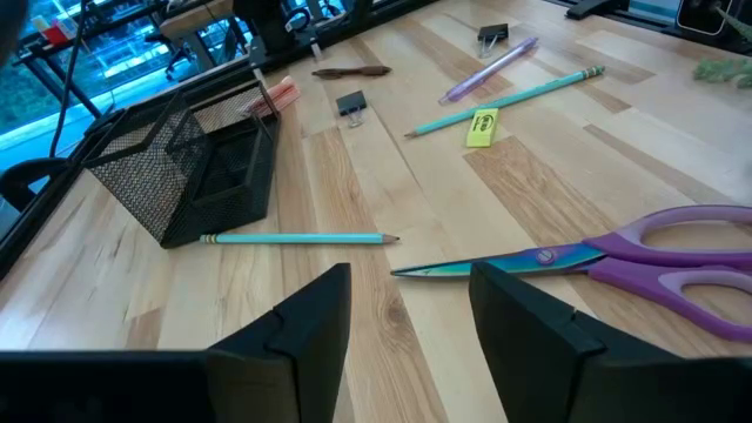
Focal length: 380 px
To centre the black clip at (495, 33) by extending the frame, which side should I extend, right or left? right
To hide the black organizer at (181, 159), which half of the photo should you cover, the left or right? left
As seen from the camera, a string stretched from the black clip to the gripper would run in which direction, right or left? left
